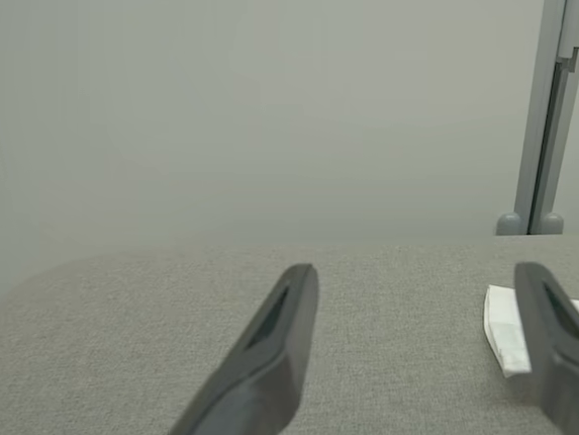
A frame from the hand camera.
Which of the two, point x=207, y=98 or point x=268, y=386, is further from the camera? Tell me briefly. Point x=207, y=98 is more distant.
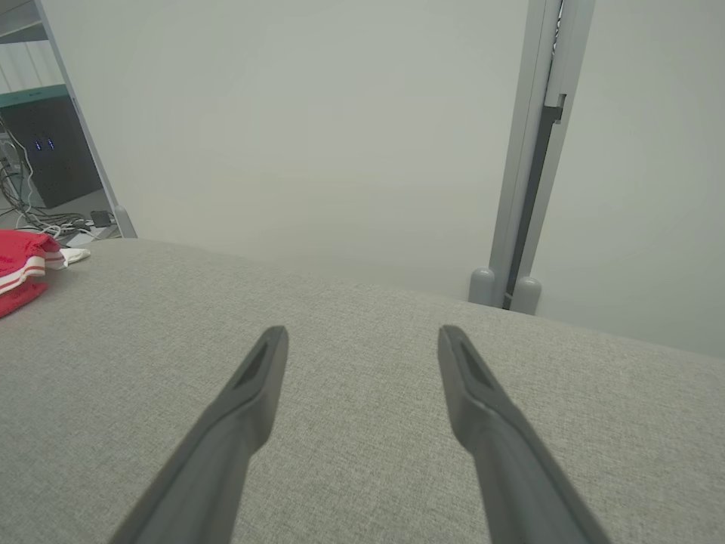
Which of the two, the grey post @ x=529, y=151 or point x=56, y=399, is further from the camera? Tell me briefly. The grey post @ x=529, y=151 is more distant.
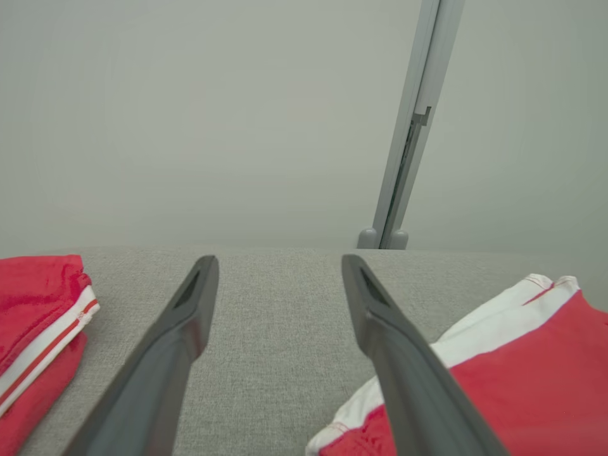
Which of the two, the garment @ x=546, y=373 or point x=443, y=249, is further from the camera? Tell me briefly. Point x=443, y=249 is more distant.
